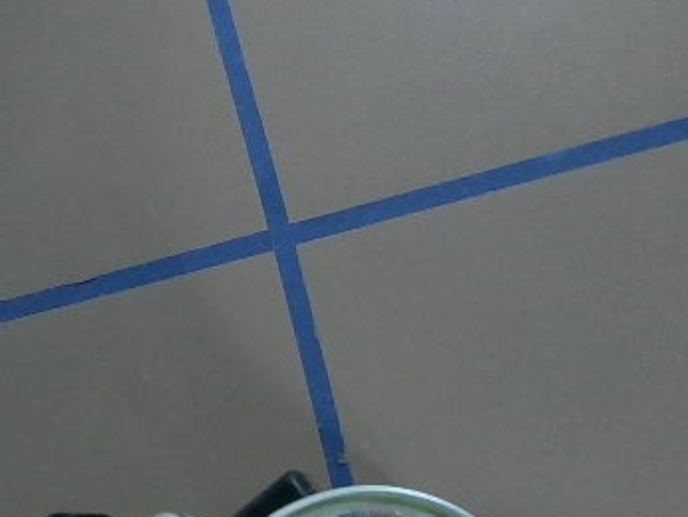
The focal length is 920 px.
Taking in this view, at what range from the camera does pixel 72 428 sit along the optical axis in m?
0.41

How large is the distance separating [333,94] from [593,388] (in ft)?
0.58

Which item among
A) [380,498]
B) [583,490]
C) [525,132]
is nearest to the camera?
[380,498]

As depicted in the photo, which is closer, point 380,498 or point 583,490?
point 380,498

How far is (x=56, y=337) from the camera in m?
0.42

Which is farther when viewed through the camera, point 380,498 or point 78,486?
point 78,486

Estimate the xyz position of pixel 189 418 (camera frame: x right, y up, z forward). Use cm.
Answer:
(-7.0, -7.2, 40.8)

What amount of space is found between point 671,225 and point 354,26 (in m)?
0.17

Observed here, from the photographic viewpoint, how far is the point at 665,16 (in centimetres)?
43.0

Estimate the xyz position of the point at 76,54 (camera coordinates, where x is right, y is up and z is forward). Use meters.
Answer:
(-0.129, 0.098, 0.438)

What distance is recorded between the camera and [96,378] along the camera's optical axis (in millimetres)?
413

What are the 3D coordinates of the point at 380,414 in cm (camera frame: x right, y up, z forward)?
(1.6, -6.9, 40.6)

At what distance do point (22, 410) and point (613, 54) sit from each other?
0.31 m

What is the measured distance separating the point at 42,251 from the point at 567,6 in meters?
0.27

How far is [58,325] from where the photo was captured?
41.7cm

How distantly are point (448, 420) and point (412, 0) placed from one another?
7.63 inches

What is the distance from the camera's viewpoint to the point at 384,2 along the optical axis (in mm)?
436

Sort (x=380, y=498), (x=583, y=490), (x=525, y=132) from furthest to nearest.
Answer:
(x=525, y=132)
(x=583, y=490)
(x=380, y=498)

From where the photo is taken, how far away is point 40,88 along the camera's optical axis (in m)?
0.44

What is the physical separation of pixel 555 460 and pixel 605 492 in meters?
0.02

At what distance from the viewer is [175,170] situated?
0.43 m

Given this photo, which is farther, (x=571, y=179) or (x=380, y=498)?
(x=571, y=179)

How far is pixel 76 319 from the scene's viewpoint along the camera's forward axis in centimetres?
41.8
